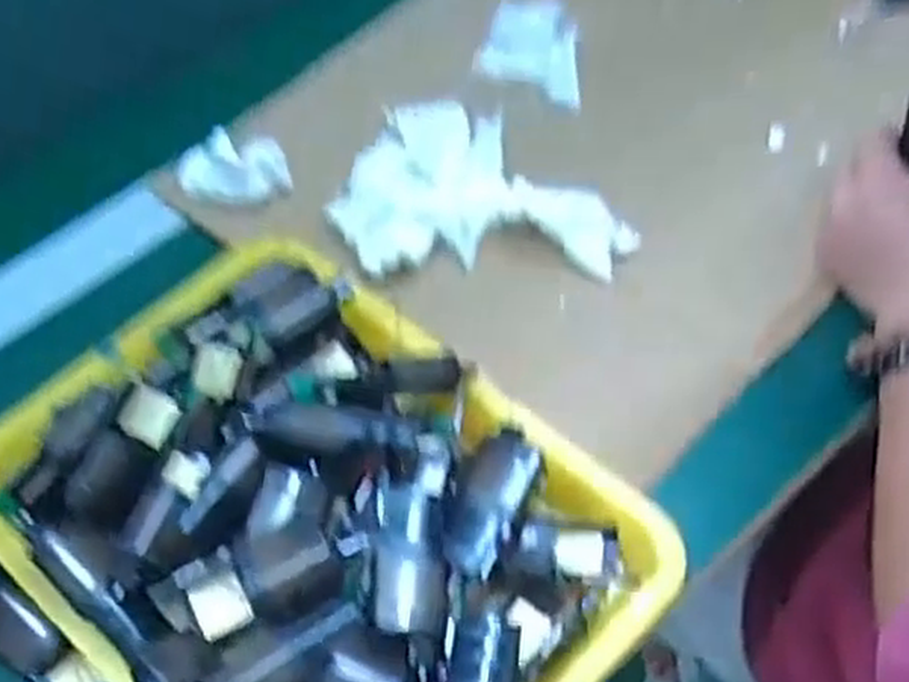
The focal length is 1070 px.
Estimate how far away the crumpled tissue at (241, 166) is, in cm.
71.0
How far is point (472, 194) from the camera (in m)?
0.68
